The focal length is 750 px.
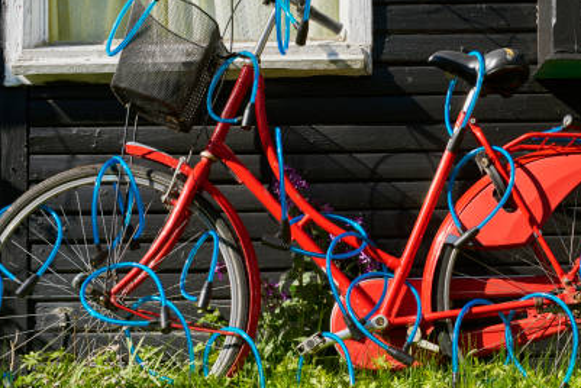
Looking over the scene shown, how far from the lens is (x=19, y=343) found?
128 inches

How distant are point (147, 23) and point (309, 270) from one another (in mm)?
1134

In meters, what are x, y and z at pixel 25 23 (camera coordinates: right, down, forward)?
(-1.12, -0.72, 3.24)

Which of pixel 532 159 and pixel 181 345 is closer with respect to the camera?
pixel 532 159

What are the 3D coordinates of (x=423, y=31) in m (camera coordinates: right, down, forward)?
(0.58, -0.70, 3.21)

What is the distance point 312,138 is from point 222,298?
0.80m

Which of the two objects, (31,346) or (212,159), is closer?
(212,159)

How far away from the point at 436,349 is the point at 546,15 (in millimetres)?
1421

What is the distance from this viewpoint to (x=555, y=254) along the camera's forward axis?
10.3ft

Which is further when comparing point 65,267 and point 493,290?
point 65,267

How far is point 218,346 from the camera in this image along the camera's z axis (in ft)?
9.30

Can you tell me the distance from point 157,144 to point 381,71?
101cm

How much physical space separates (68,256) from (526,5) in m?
2.24

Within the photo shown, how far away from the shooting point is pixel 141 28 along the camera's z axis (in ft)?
8.14

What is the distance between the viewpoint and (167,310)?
2.54 m

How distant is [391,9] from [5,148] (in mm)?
1761

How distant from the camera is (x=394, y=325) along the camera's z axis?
8.52ft

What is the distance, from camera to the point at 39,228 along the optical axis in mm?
3234

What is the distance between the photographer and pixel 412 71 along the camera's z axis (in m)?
3.20

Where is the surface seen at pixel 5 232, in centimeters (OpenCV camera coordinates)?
(-102, 14, 271)

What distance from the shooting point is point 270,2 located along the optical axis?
2735 millimetres
